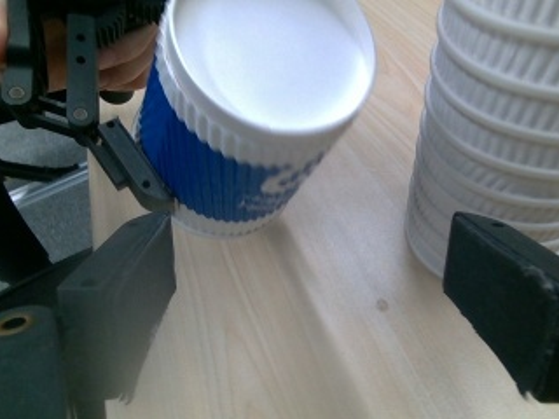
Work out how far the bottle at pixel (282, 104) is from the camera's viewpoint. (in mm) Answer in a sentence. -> There isn't a bottle in this view.
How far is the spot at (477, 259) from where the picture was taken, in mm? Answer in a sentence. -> Its depth is about 85 mm.
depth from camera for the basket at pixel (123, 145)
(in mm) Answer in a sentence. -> I'd need a view that shows the basket, and this one doesn't.
